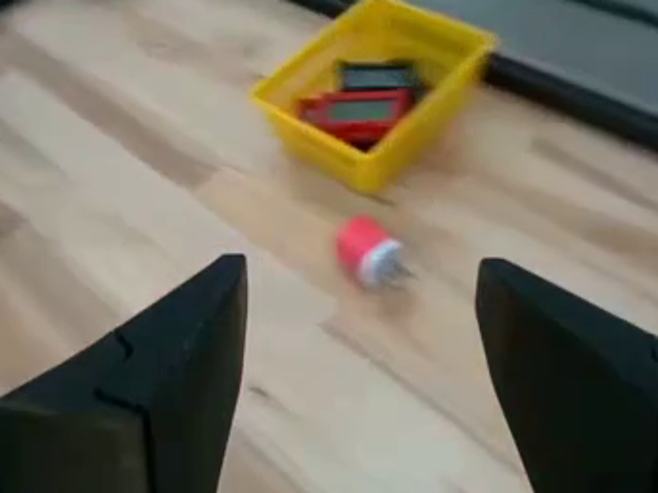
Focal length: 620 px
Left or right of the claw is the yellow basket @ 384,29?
right

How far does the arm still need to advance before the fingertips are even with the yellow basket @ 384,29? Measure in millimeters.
442 millimeters

